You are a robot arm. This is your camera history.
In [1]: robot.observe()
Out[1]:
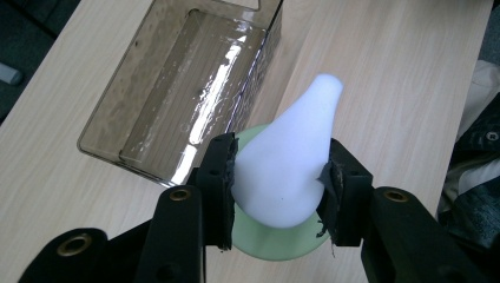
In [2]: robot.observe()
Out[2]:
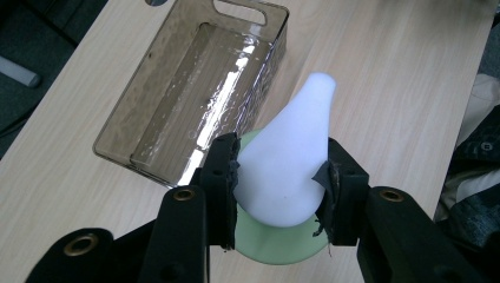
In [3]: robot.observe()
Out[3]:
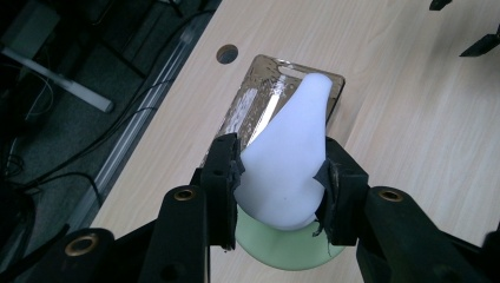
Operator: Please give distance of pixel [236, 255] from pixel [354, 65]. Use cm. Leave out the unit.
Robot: 39.2
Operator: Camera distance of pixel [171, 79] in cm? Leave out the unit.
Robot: 137.0
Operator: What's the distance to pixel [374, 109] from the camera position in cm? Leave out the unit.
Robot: 43.2
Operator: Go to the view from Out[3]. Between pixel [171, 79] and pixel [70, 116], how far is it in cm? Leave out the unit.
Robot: 67.2
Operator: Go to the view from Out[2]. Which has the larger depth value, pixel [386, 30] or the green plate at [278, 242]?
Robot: pixel [386, 30]
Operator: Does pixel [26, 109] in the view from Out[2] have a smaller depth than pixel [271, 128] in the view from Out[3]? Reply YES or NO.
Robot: NO.
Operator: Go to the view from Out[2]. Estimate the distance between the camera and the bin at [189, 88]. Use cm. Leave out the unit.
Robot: 39.3
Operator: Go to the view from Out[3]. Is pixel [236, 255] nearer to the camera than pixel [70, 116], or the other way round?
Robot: pixel [236, 255]
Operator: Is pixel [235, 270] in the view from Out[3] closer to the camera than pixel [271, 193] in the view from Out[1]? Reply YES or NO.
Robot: NO.
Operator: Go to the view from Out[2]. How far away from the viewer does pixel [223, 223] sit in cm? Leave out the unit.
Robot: 7.9
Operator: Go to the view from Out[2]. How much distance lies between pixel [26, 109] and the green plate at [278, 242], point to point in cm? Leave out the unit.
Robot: 149.4
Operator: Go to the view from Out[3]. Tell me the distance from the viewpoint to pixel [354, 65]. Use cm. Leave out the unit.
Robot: 46.4
